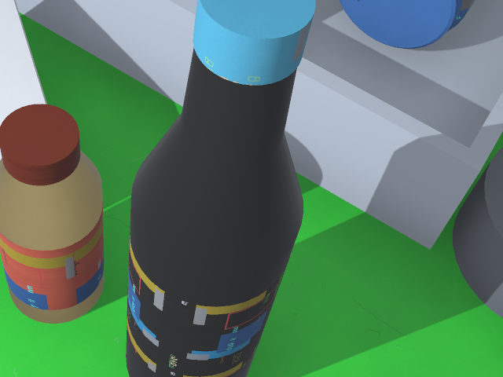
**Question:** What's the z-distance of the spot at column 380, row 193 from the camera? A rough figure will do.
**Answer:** ~44 centimeters

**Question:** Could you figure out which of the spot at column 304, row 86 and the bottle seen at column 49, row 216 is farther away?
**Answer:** The spot at column 304, row 86

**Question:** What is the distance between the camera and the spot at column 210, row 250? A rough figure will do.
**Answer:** ~26 centimeters

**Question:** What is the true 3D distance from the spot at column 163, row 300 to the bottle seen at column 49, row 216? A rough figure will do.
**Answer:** ~7 centimeters

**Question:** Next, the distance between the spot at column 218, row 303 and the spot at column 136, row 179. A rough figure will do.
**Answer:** ~5 centimeters

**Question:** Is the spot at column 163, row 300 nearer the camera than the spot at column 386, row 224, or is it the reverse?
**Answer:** The spot at column 163, row 300

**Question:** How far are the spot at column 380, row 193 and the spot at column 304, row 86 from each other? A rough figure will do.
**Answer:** ~7 centimeters

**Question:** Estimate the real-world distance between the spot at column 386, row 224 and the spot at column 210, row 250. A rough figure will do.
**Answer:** ~21 centimeters

